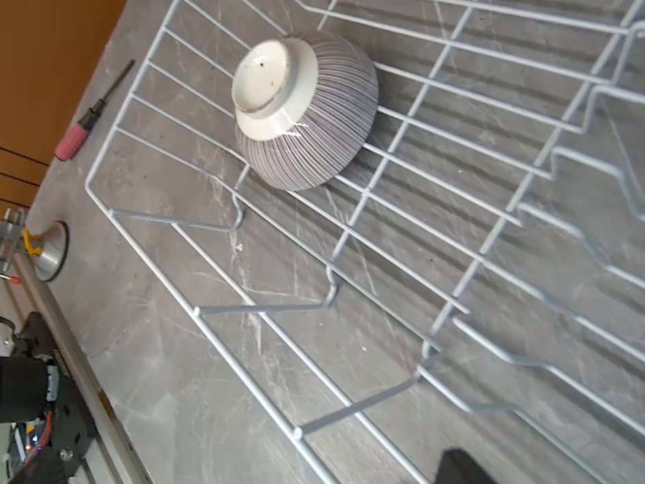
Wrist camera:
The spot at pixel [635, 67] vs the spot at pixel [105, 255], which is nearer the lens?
The spot at pixel [635, 67]
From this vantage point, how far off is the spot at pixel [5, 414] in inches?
16.7in
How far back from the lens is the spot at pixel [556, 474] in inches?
9.8in
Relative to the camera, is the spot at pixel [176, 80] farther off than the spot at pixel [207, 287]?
Yes
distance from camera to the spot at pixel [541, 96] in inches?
11.2in
